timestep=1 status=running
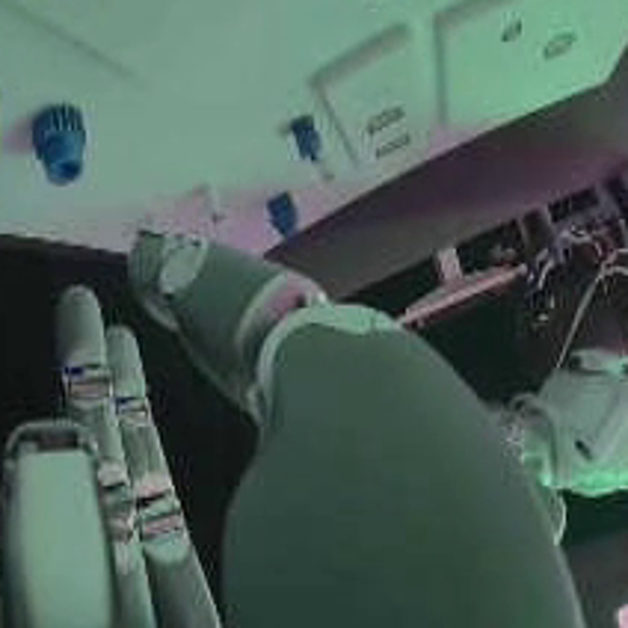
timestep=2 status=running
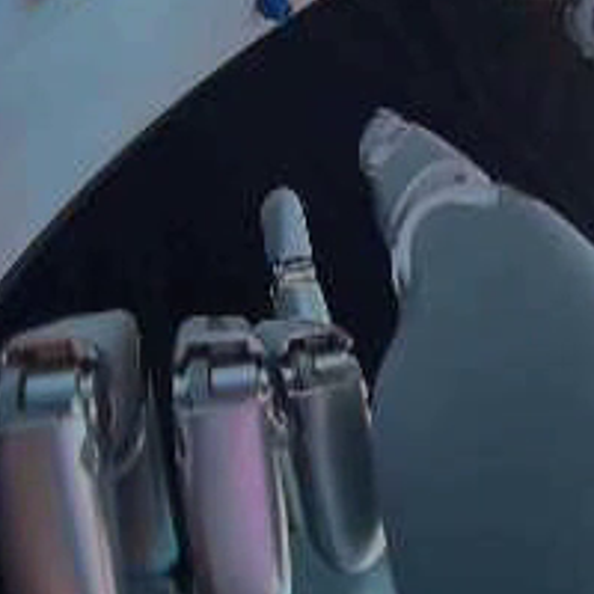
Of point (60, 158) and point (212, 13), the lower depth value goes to point (60, 158).
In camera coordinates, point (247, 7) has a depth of 10 inches.
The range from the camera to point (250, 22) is 11 inches.
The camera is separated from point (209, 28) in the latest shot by 9 inches.
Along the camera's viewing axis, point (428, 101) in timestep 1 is 10 inches out.
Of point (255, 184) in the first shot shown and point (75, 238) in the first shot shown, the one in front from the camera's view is point (75, 238) in the first shot shown.
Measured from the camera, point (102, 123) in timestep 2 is 8 inches away.
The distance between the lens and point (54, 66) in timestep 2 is 6 inches.
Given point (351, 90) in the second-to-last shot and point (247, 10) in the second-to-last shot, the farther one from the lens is point (351, 90) in the second-to-last shot.
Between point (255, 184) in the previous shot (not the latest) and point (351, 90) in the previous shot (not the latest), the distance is 4 inches.
